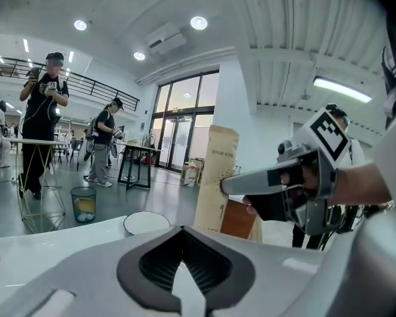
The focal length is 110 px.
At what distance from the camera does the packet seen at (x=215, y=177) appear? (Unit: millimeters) 156 millimeters
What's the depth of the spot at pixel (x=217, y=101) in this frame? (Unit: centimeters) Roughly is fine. 373 centimeters
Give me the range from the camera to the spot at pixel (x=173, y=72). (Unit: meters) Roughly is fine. 4.75 meters
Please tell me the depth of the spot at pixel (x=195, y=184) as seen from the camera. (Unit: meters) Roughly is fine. 3.16 meters
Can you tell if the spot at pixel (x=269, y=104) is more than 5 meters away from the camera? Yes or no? no
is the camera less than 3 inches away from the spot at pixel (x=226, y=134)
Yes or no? no
